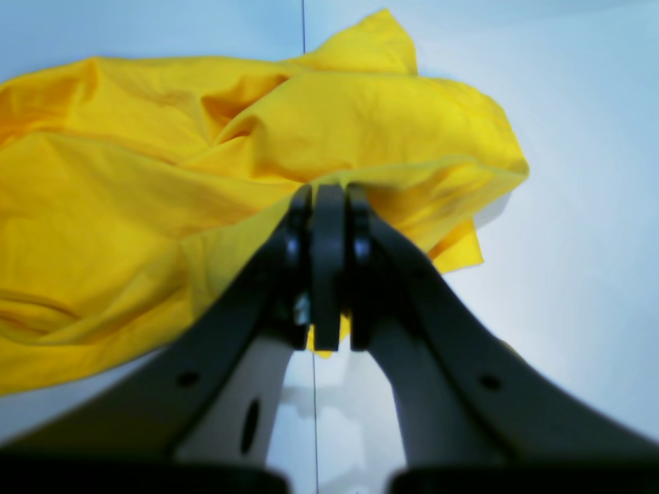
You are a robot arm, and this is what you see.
**Along the viewing direction, how far away is the point at <478, 39>?
A. 530 mm
B. 274 mm**
B. 274 mm

**The point at <417, 360> vs the point at <540, 311>, which is nearer the lens?
A. the point at <417, 360>
B. the point at <540, 311>**
A. the point at <417, 360>

**camera distance: the point at <478, 336> less than the point at <298, 51>?
A. No
B. Yes**
B. Yes

**Of the point at <626, 116> and the point at <538, 399>, which is a longer way from the camera?
A. the point at <538, 399>
B. the point at <626, 116>**
B. the point at <626, 116>

**Distance of the point at <538, 399> relative to the point at <417, 360>?**
21 mm.

